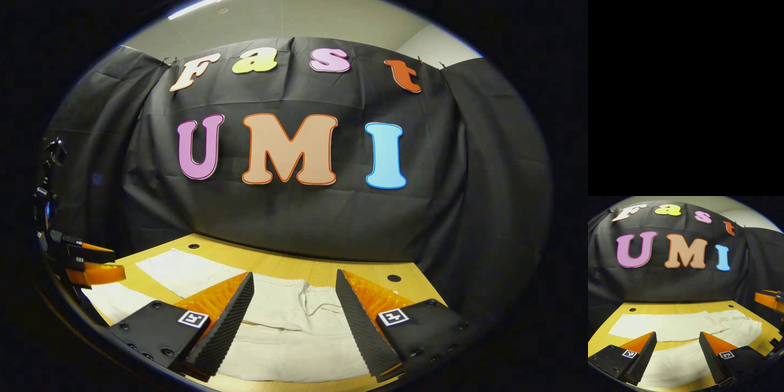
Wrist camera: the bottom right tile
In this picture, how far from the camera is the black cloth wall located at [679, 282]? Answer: approx. 0.613 metres
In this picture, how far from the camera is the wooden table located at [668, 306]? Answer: approx. 0.611 metres
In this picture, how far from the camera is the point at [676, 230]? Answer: approx. 0.441 metres
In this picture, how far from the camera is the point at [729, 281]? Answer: approx. 0.685 metres
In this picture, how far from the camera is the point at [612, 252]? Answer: approx. 0.369 metres
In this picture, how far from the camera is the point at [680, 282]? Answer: approx. 0.616 metres
